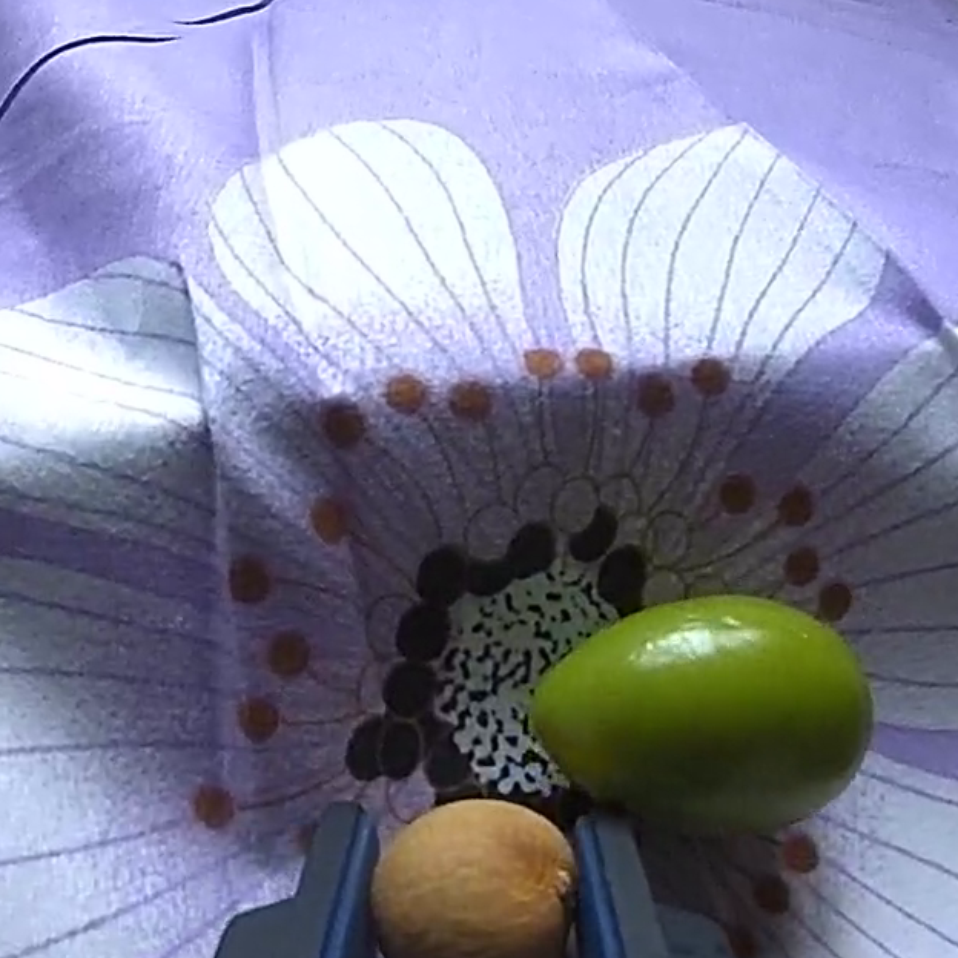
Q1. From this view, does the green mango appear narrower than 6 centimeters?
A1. yes

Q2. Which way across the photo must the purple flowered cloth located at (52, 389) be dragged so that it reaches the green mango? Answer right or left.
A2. right

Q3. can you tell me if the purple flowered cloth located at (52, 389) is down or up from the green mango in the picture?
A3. up

